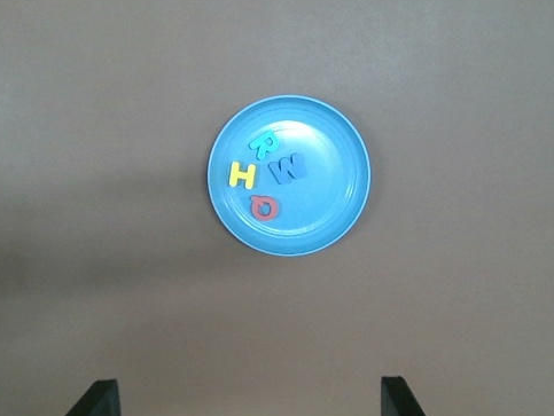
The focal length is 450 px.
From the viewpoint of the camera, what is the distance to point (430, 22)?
0.526 metres

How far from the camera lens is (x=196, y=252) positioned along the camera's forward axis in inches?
22.98

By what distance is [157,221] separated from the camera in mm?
575

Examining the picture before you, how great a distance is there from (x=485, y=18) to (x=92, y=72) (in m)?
0.472

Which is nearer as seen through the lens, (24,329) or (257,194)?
(257,194)

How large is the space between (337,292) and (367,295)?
41mm

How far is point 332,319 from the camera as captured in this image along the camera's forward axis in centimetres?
60.4

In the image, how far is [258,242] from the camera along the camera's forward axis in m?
0.562

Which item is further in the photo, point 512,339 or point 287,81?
point 512,339

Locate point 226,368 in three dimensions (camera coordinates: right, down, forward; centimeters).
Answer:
(-7.1, 22.7, 62.0)

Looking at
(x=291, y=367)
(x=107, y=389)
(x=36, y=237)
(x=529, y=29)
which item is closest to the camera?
(x=107, y=389)

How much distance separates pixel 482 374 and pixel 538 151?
319mm

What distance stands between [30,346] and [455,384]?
606mm

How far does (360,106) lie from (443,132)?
0.109 m

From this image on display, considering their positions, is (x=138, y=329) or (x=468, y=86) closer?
(x=468, y=86)

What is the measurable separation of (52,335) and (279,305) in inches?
12.50

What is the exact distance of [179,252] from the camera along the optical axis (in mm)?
583

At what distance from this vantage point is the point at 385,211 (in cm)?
57.2

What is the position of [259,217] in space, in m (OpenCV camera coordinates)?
(-0.022, 0.012, 0.565)

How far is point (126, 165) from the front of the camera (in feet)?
1.834

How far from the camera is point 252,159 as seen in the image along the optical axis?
0.552 metres

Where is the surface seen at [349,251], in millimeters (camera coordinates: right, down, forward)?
(95, 58, 583)

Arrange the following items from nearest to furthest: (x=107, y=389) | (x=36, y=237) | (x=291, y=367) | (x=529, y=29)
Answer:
(x=107, y=389), (x=529, y=29), (x=36, y=237), (x=291, y=367)
